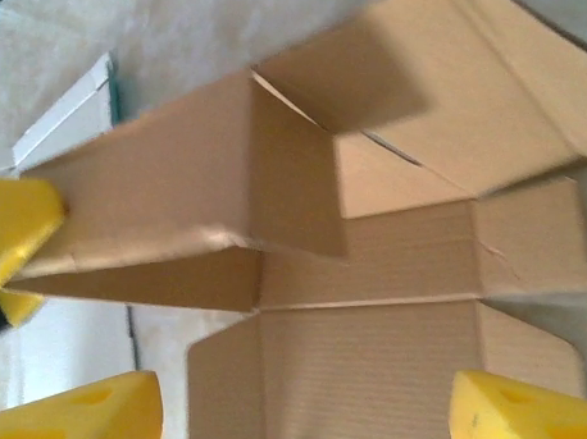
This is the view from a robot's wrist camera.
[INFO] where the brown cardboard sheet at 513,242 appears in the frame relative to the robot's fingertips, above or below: above
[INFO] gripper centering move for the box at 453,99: right 4 centimetres and up 4 centimetres
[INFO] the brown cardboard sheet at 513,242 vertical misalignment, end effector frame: down 4 centimetres
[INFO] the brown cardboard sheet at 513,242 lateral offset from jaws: right 10 centimetres
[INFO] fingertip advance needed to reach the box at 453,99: 8 centimetres
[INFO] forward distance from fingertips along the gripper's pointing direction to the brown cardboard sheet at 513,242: 13 centimetres
